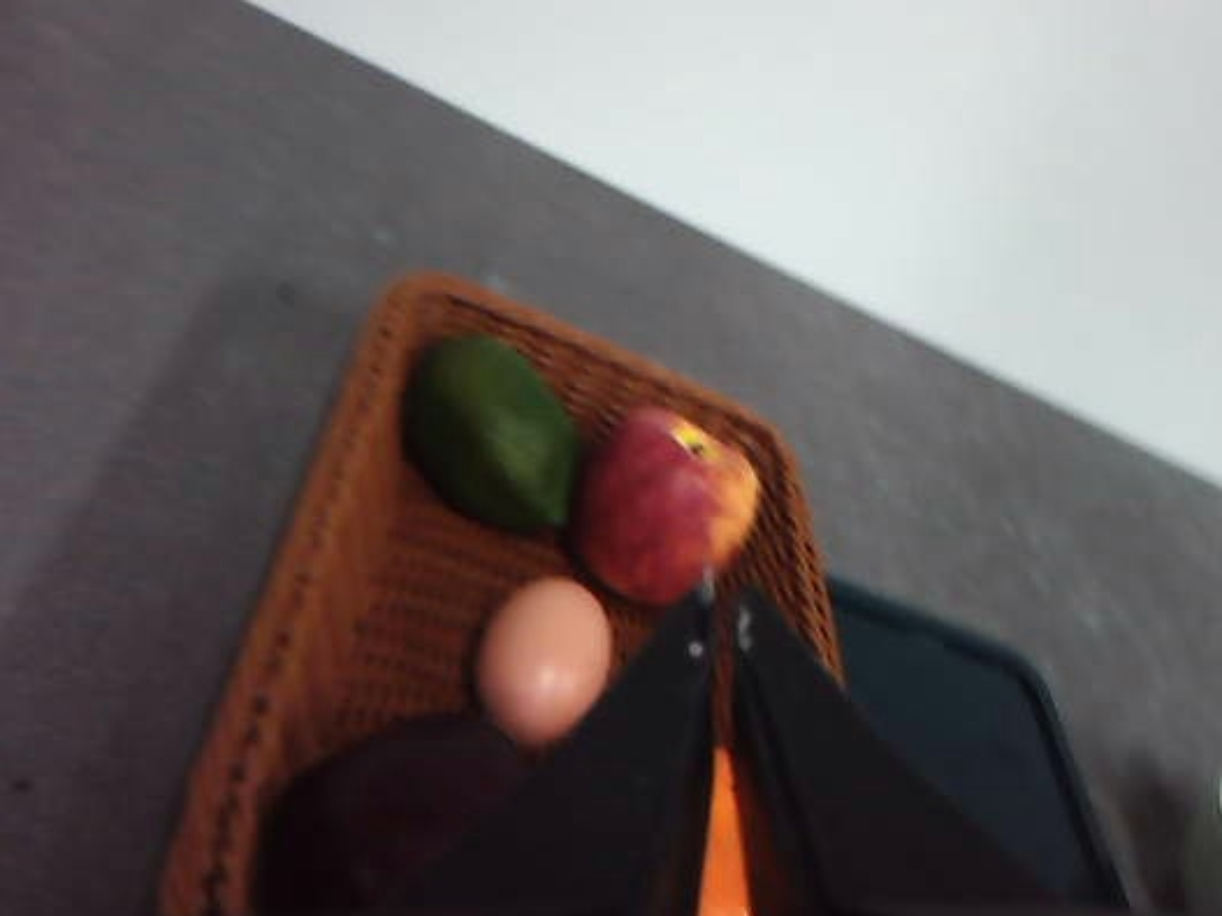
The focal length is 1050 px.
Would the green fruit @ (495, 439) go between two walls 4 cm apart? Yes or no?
no

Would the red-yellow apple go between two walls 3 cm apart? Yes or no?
no

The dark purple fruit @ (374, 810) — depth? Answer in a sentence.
The range from the camera to the dark purple fruit @ (374, 810) is 24.8 cm.

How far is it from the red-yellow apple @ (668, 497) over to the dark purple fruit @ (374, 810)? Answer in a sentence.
The red-yellow apple @ (668, 497) and the dark purple fruit @ (374, 810) are 16.5 cm apart.

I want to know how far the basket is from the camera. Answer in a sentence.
From where the picture was taken, the basket is about 37.2 cm away.

